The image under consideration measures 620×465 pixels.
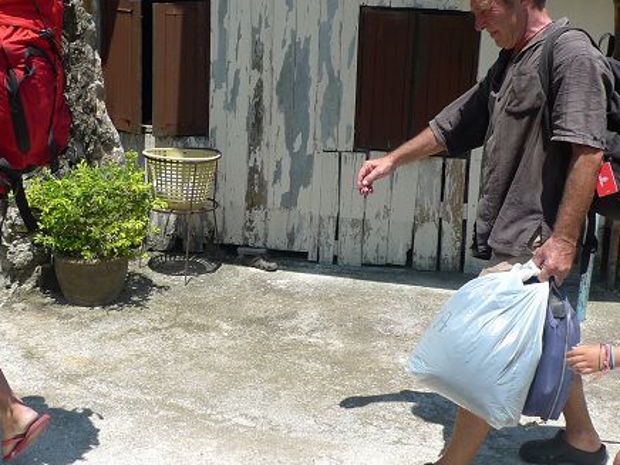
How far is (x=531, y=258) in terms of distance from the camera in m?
3.45

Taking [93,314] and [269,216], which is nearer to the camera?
[93,314]

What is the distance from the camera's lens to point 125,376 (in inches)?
188

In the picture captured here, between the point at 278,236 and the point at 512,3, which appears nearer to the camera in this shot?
the point at 512,3

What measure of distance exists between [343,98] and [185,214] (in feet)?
4.42

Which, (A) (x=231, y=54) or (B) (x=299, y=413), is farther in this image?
(A) (x=231, y=54)

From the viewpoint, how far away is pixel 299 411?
450 cm

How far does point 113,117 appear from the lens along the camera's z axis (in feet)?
22.1

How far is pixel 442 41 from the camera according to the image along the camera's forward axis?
6.38 m

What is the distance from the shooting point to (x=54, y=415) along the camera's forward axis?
4262mm

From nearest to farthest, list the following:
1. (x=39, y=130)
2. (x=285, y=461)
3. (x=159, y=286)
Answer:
(x=39, y=130), (x=285, y=461), (x=159, y=286)

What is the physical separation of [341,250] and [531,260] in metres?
3.44

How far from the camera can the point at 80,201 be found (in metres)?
5.52

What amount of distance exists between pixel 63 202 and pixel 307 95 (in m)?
1.96

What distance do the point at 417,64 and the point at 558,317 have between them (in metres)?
3.32

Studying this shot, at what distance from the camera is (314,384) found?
4.82 meters

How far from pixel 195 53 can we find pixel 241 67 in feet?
1.09

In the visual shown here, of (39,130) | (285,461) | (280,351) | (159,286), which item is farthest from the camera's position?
(159,286)

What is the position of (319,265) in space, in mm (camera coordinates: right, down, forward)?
(61, 230, 6807)

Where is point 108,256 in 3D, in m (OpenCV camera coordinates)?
(-1.21, 0.15, 5.63)

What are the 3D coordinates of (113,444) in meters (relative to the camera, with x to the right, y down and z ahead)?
(-0.84, 0.90, 4.04)

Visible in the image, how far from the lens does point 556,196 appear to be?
137 inches

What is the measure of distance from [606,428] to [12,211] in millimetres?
3559
